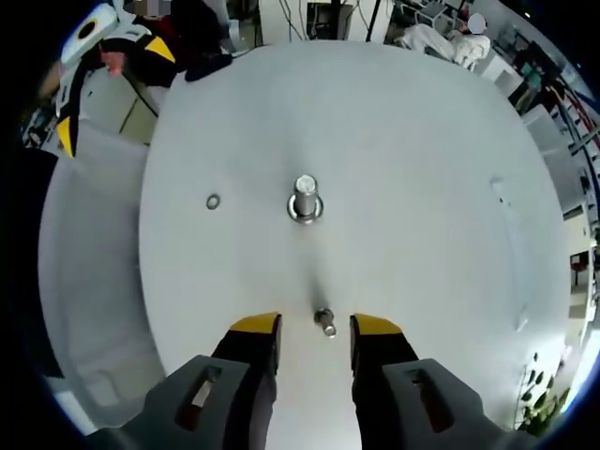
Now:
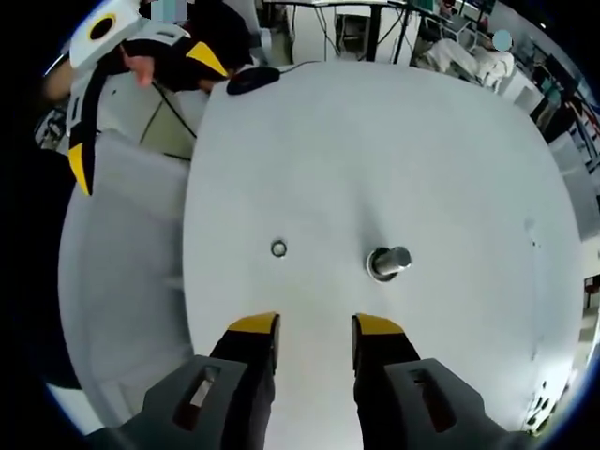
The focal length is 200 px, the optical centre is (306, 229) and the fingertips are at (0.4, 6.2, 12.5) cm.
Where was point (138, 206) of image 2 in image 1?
[105, 187]
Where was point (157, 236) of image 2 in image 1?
[119, 216]
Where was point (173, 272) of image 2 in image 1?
[134, 256]
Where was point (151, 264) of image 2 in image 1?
[115, 249]
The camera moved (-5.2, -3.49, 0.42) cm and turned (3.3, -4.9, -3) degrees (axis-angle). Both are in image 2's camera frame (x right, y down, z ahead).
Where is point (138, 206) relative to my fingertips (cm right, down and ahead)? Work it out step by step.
Match in image 1: (105, 187)
Lens distortion: too large to triangulate
Depth ≈ 19.2 cm
Right of the camera ≈ -22.2 cm
Down from the camera ≈ -3.0 cm
Offset = (right, down, depth) − fingertips = (-22.2, -3.0, 19.2) − (0.4, 6.2, 12.5) = (-22.6, -9.2, 6.7) cm
If I closed now, would that point be between the fingertips? no
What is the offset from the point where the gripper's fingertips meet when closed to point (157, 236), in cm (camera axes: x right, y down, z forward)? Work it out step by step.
Match in image 1: (119, 216)
Lens distortion: too large to triangulate
Depth ≈ 21.7 cm
Right of the camera ≈ -20.5 cm
Down from the camera ≈ 1.0 cm
Offset = (right, down, depth) − fingertips = (-20.5, 1.0, 21.7) − (0.4, 6.2, 12.5) = (-20.9, -5.2, 9.2) cm
If I closed now, would that point be between the fingertips? no
